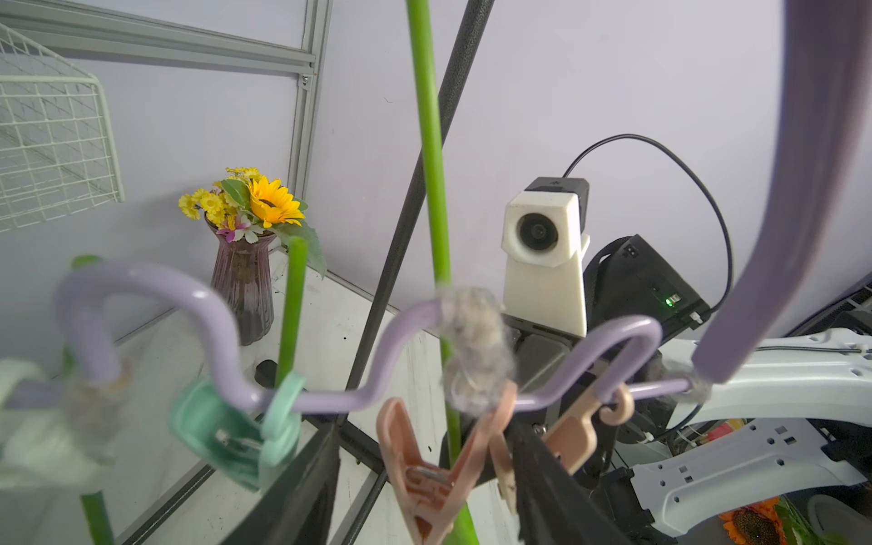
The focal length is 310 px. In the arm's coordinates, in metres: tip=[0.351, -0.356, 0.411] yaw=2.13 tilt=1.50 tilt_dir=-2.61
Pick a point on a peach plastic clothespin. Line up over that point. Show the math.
Peach plastic clothespin: at (425, 472)
Going straight down, the gripper lands at: (420, 458)
Gap right in the image: about 0.003 m
Gap up in the image: about -0.002 m
Image right, in the arm's axes = (cos(yaw), sin(yaw)) = (cos(2.13), sin(2.13)) = (-0.531, 0.848)
Image up, in the arm's axes = (-sin(yaw), cos(yaw)) = (-0.848, -0.531)
Move = gap right * image right + gap up * image up = 0.003 * (-0.531, 0.848) + (-0.002) * (-0.848, -0.531) = (0.000, 0.004) m
Target = tip + move = (0.351, -0.356) + (0.000, 0.004) = (0.351, -0.352) m
Length of the move = sqrt(0.000^2 + 0.004^2) = 0.004 m
Lined up already (within 0.02 m)? 0.004 < 0.02, so yes
